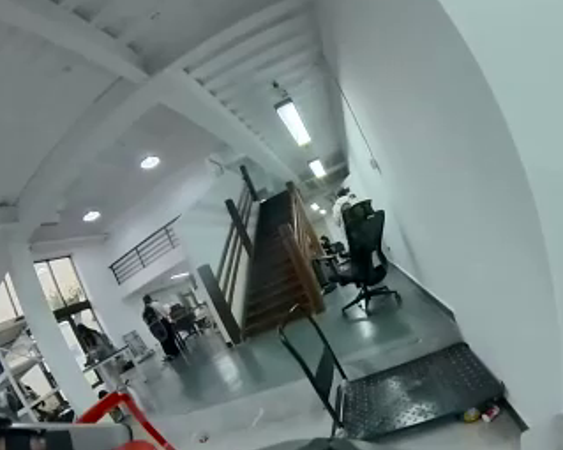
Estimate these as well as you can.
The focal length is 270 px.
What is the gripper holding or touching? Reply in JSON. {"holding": null, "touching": null, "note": "no contact with any object is plain to see"}
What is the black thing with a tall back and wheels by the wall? An office chair
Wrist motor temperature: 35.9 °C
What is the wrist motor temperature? The wrist motor temperature is 35.9 °C.
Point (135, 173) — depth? It's 793 centimetres away.
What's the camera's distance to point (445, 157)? 103 centimetres from the camera.
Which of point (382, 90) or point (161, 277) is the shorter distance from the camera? Point (382, 90) is closer to the camera.
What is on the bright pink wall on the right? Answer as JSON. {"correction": "the wall on the right is white, not pink", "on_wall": "a thin cable or conduit leading to a small box"}
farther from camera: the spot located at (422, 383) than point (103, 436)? yes
